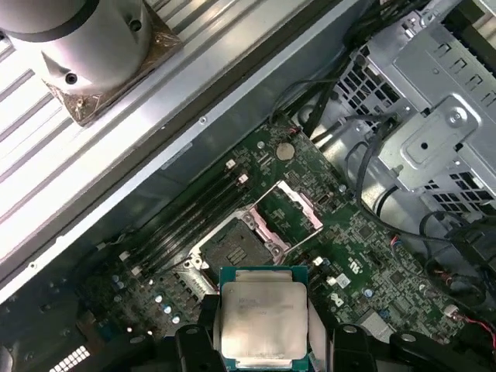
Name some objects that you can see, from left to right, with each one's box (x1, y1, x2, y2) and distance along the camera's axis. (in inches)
green computer motherboard: [81, 121, 460, 343]; 13.0 in
black cable: [303, 50, 352, 137]; 13.8 in
black cable: [312, 121, 341, 144]; 13.8 in
black cable: [344, 115, 394, 122]; 12.7 in
black cable: [376, 185, 399, 217]; 13.2 in
black cable: [419, 211, 468, 258]; 12.5 in
red wire: [438, 271, 453, 287]; 12.6 in

